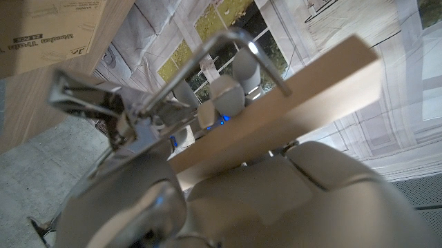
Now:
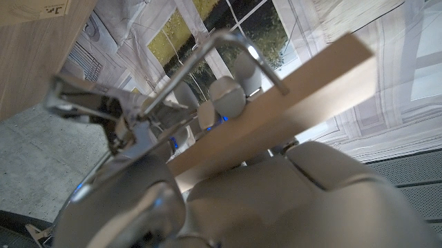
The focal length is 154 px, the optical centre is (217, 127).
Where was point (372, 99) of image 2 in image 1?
[380, 119]
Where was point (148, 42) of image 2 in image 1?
[158, 68]
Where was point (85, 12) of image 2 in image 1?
[104, 45]
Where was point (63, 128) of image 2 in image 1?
[80, 145]
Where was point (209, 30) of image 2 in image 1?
[213, 58]
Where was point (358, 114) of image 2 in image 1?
[366, 134]
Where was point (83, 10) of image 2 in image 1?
[102, 44]
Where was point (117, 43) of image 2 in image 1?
[131, 69]
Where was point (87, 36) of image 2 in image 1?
[105, 64]
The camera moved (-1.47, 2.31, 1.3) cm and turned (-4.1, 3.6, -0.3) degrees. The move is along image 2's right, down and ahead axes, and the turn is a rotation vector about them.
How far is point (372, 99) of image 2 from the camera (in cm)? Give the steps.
In image 1: (380, 119)
Lens distortion: small
Corrected for the turn = (380, 119) rotated by (4.1, -3.6, 0.3) degrees = (362, 109)
Disparity in x = 362 - 372 = -10 px
Pixels from centre = 362 - 217 = 145 px
Depth = (focal length · move right - pixels from centre · move ahead) / disparity = (154 · (-1.47) - 145 · 1.3) / (-10) = (-226.38 - 188.5) / (-10) = -414.88 / (-10) = 41.5 cm
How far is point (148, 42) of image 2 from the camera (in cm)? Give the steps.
In image 1: (158, 68)
Lens distortion: small, but non-square pixels can throw off triangulation
Estimated depth ≈ 46.4 cm
